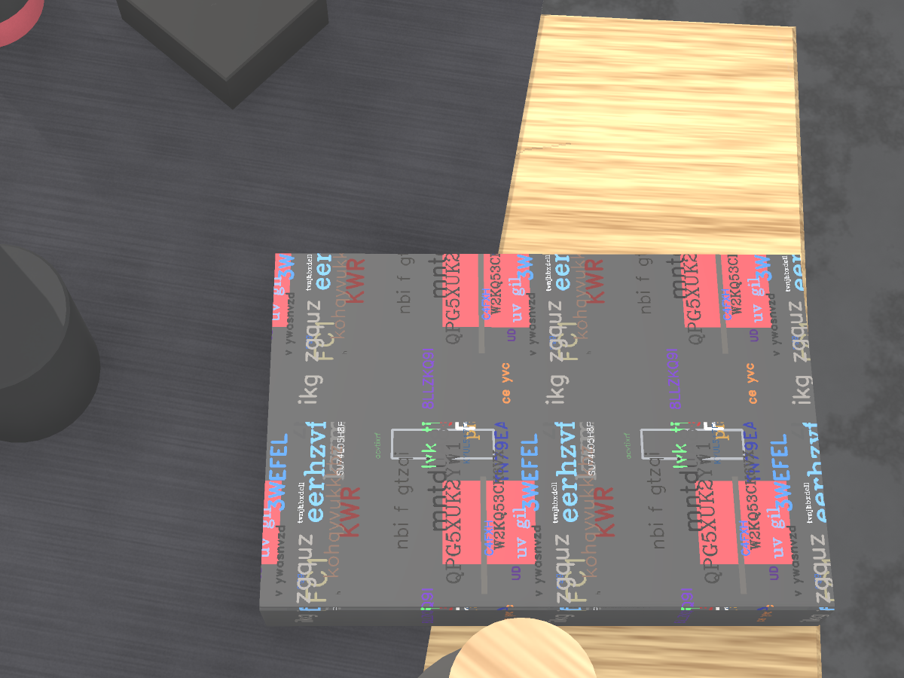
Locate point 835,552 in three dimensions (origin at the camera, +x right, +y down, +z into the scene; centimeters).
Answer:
(32.1, 17.9, 130.8)

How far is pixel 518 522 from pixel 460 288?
0.090 metres

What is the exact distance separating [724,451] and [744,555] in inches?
1.48

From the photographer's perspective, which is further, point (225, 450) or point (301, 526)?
point (225, 450)

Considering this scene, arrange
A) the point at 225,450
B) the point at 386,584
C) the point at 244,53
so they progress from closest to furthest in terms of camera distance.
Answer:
the point at 386,584
the point at 225,450
the point at 244,53

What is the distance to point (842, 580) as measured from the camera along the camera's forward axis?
1.299 metres

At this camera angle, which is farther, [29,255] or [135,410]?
[135,410]

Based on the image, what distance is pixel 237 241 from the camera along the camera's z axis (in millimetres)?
604

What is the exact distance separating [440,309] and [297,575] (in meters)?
0.110

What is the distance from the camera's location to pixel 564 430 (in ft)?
1.800

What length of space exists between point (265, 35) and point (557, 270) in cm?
15.2

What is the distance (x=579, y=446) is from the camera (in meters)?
0.546

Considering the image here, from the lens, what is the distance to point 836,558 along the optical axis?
1.306 metres

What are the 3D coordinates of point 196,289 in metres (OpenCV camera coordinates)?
(-0.097, -0.019, 0.596)

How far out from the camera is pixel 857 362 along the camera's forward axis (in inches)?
54.12

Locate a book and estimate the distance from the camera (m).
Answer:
(542,442), 0.547 m

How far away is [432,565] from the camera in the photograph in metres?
0.529

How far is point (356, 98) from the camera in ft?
2.065
